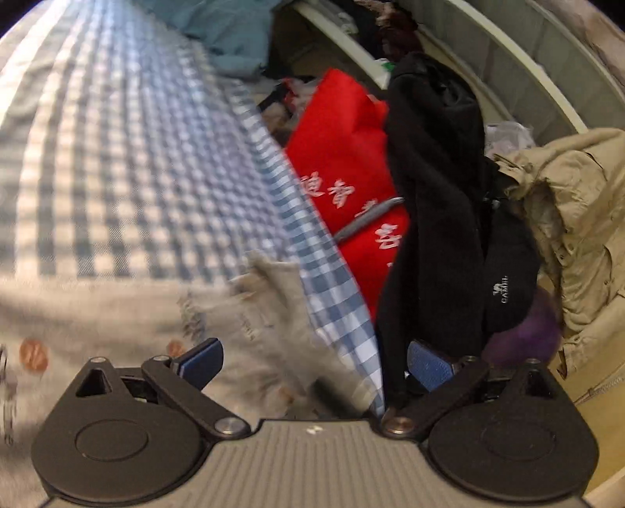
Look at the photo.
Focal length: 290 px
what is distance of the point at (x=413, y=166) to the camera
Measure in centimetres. 38.0 cm.
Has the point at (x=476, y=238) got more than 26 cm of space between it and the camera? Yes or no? Yes.
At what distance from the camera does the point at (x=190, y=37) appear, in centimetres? 57.0 cm.
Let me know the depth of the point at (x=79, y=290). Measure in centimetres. 13.0 cm.
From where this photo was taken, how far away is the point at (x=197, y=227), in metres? 0.272 m.
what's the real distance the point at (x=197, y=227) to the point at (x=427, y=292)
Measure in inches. 13.1 in.
